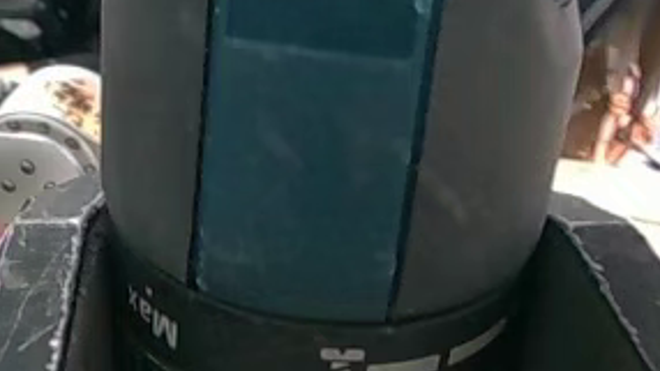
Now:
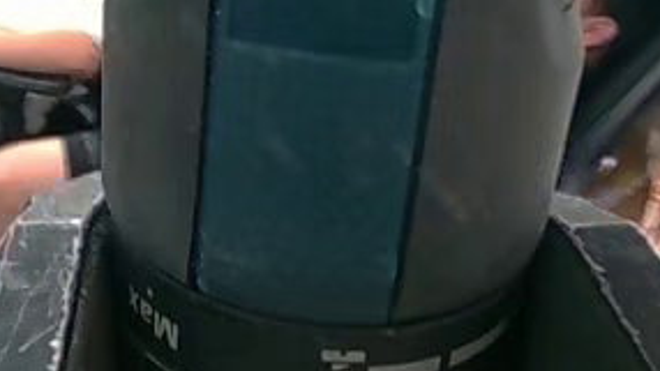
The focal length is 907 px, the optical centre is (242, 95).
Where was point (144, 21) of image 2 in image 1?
on the gripper
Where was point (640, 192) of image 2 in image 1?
[597, 105]
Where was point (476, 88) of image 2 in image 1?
on the gripper
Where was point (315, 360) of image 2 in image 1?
on the gripper
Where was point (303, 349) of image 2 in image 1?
on the gripper
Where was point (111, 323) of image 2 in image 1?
on the gripper
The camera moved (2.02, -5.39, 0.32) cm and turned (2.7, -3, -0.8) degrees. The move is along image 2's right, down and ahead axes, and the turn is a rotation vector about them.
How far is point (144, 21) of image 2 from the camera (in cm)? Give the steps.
In image 1: it moves with the camera, so can't triangulate
Depth ≈ 6.7 cm
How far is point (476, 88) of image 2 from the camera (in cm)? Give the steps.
In image 1: it moves with the camera, so can't triangulate
Depth ≈ 6.3 cm
